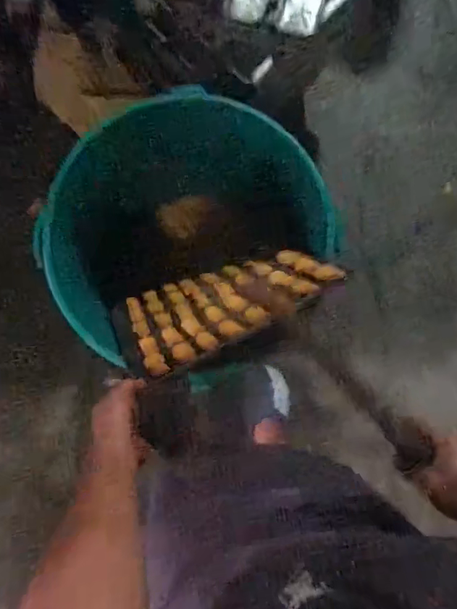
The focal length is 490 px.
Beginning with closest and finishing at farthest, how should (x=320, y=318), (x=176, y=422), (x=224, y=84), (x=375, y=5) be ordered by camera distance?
(x=176, y=422)
(x=320, y=318)
(x=224, y=84)
(x=375, y=5)

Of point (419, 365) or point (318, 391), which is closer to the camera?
point (318, 391)

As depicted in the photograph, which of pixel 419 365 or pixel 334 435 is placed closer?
pixel 334 435

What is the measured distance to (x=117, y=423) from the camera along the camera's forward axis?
53.9 cm

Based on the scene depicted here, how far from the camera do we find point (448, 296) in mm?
1285

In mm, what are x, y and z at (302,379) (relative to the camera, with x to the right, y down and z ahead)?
(99, 101, 659)

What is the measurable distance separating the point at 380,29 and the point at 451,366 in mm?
882

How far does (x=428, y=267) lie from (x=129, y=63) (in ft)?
3.066

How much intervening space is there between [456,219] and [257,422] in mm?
924

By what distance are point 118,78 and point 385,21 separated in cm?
68.9

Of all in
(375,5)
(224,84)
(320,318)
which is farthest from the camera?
(375,5)

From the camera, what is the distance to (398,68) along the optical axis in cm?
128.0

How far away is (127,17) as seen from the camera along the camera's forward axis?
117.5 centimetres

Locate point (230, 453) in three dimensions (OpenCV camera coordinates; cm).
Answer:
(0.3, 18.8, 62.0)

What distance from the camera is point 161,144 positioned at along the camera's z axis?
0.872m

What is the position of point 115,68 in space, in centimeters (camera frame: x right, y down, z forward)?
(-28.0, -58.6, 121.7)

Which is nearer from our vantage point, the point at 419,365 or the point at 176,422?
the point at 176,422

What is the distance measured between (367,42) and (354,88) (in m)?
0.108

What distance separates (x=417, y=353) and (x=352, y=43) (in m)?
0.825

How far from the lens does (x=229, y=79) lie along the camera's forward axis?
0.977 metres

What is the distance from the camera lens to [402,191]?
1339 millimetres

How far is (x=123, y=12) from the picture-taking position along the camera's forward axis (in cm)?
117.0

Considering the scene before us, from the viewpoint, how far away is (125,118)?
0.829m
